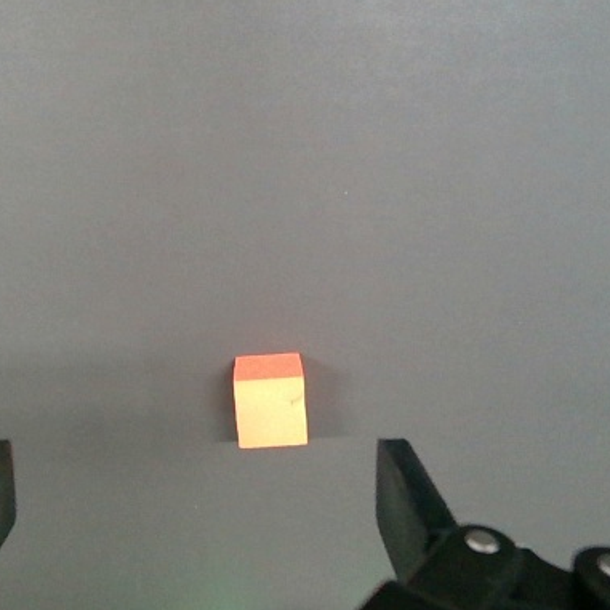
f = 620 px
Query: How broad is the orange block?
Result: The orange block: about 2.3 in.
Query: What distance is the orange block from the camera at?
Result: Depth: 21.1 in.
